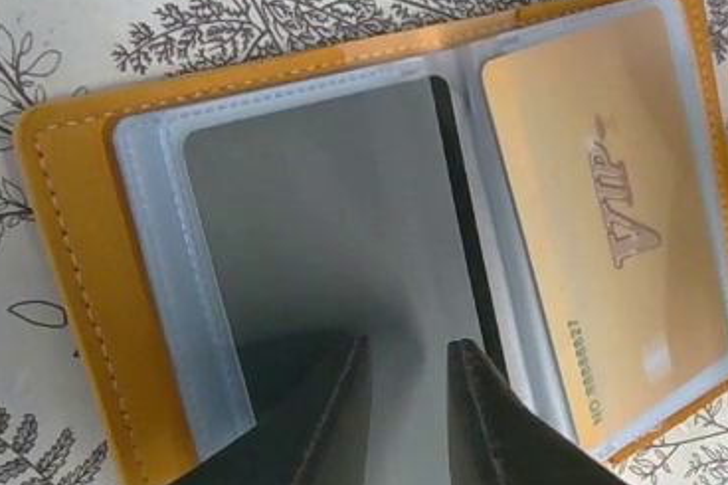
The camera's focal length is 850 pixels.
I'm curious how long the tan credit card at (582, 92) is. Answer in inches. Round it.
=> roughly 3in
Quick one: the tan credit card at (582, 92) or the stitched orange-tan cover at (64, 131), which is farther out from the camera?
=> the tan credit card
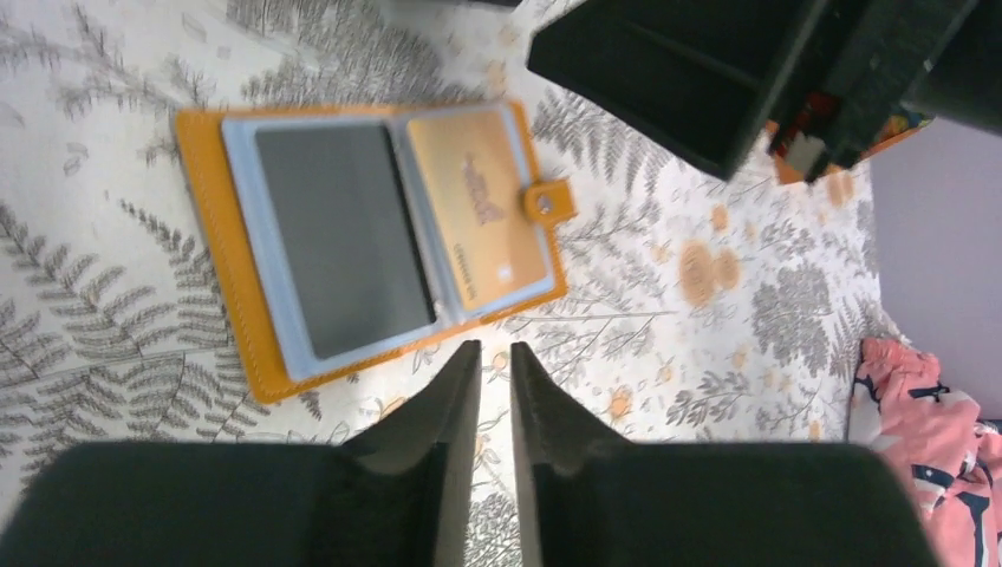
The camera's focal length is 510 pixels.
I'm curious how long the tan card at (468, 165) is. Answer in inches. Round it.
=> roughly 3in
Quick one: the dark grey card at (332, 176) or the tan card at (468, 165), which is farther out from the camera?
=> the tan card
